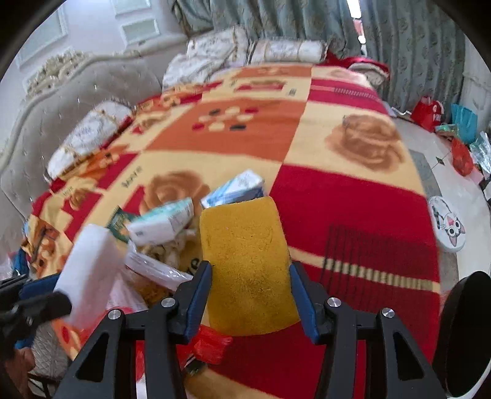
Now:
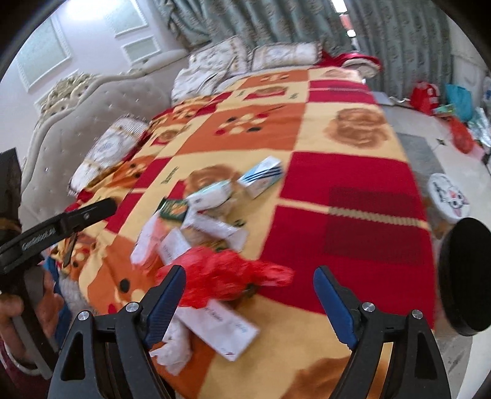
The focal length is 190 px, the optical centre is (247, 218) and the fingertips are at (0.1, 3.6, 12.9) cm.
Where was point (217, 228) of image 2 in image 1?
[161, 277]
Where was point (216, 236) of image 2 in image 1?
[160, 286]
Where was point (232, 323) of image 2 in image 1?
out of view
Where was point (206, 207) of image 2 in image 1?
[150, 243]
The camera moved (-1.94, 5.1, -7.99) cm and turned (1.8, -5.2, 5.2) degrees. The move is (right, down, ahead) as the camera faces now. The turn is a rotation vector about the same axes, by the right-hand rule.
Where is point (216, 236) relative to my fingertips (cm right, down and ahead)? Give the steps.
Same point in image 1: (160, 286)
Lens distortion: too large to triangulate
Estimated depth ≈ 23.8 cm
Right of the camera = (x - centre x) × depth / focal length = (216 - 247) × 23.8 / 190 = -3.9 cm
Down from the camera = (y - centre y) × depth / focal length = (236 - 218) × 23.8 / 190 = 2.3 cm
From the fingertips = (right, down, depth) - fingertips = (-3.9, 2.3, 23.8) - (0.1, 3.6, 12.9) = (-4.0, -1.3, 10.9) cm
Would closing now pinch that exact spot? no
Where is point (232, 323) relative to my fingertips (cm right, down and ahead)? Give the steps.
Same point in image 1: out of view, so can't triangulate
Estimated depth ≈ 15.9 cm
Right of the camera ≈ -1.4 cm
Down from the camera ≈ 9.9 cm
From the fingertips = (right, down, depth) - fingertips = (-1.4, 9.9, 15.9) - (0.1, 3.6, 12.9) = (-1.5, 6.3, 3.0) cm
Would closing now pinch that exact spot? no
